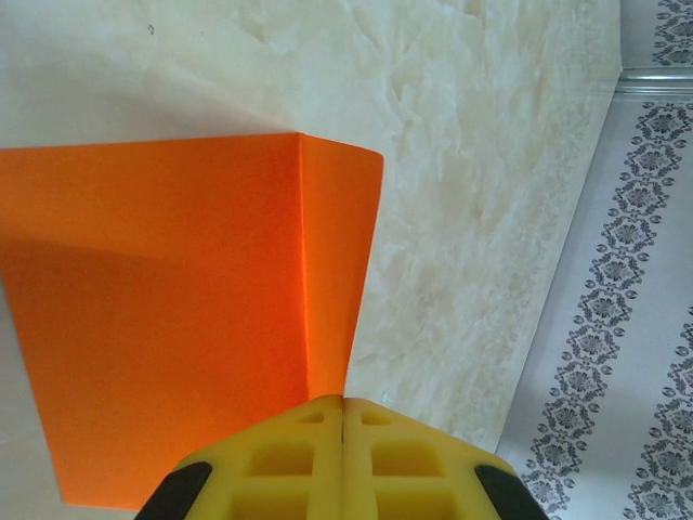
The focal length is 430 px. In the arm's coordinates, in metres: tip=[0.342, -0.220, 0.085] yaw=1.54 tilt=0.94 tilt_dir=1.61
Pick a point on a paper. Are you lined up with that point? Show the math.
Paper: at (162, 325)
Spot straight below the gripper: (182, 332)
Error right in the picture ≈ -0.004 m
Error up in the picture ≈ 0.003 m
Picture right, in the arm's axes = (cos(yaw), sin(yaw)) = (cos(1.54), sin(1.54)) = (0.031, 1.000)
Picture up, in the arm's axes = (-sin(yaw), cos(yaw)) = (-1.000, 0.031)
Move = error right × picture right + error up × picture up = -0.004 × (0.031, 1.000) + 0.003 × (-1.000, 0.031) = (-0.003, -0.004) m
Target = tip + move = (0.342, -0.220) + (-0.003, -0.004) = (0.339, -0.224) m
Length of the move = √((-0.003)² + (-0.004)²) = 0.005 m
Lined up (within 0.02 m)? 0.005 < 0.02, so yes
